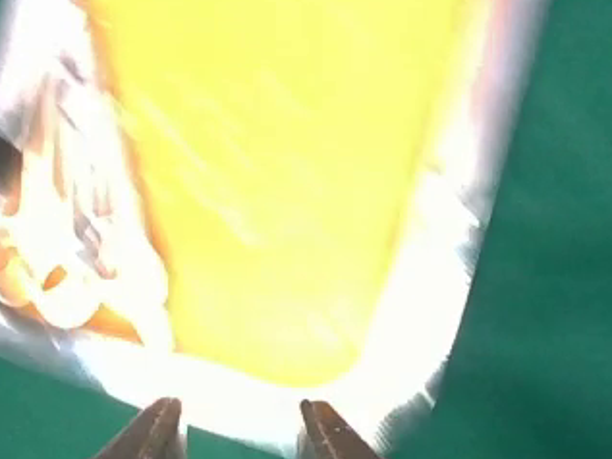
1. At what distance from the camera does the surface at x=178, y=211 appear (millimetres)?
From the viewpoint of this photo, the surface at x=178, y=211 is 284 mm away.
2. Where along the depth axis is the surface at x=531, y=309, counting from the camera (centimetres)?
The camera is separated from the surface at x=531, y=309 by 25.4 cm.
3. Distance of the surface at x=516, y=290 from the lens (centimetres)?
Seen from the camera, the surface at x=516, y=290 lies at a depth of 25.7 cm.
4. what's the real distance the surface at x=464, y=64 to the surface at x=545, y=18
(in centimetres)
The distance of the surface at x=464, y=64 from the surface at x=545, y=18 is about 3.1 cm.
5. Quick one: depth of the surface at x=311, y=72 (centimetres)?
The surface at x=311, y=72 lies at roughly 28.6 cm from the camera.
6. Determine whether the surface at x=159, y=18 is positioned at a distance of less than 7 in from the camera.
no
